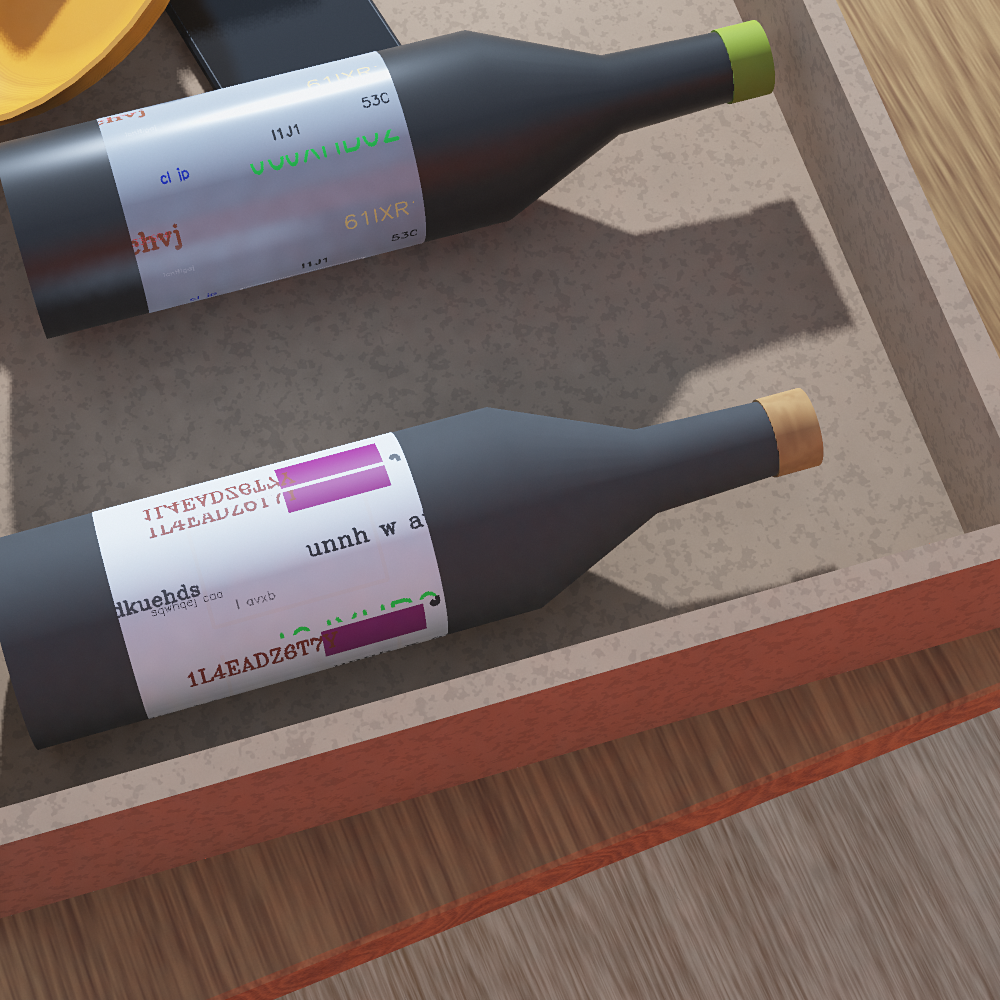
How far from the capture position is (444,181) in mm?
878

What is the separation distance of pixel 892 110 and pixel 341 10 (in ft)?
0.771

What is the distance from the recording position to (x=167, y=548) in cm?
79.6

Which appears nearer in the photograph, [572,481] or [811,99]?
[572,481]

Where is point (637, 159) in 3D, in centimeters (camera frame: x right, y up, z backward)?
(5.7, 14.0, -95.8)

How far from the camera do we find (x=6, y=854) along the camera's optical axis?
76.4 cm

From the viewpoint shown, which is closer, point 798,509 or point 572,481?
point 572,481

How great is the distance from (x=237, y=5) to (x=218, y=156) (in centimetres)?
14.2

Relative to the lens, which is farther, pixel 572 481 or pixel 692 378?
pixel 692 378

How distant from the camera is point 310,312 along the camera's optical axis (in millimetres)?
924

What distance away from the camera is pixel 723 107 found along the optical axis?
38.17 inches

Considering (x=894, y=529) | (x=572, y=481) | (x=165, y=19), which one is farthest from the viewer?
(x=165, y=19)

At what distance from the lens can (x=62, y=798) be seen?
76.2 centimetres

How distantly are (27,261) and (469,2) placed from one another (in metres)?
0.246

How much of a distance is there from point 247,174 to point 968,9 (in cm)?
33.6

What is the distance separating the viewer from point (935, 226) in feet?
2.827

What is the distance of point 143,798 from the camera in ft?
2.500

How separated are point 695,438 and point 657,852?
973 mm

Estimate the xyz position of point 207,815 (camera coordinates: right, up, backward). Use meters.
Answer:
(-0.099, -0.107, -0.790)

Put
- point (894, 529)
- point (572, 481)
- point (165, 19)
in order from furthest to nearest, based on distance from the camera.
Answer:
1. point (165, 19)
2. point (894, 529)
3. point (572, 481)

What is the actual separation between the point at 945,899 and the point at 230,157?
108.6 centimetres

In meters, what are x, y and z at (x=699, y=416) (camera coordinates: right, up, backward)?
(0.073, 0.031, -0.853)

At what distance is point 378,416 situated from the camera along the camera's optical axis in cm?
90.5
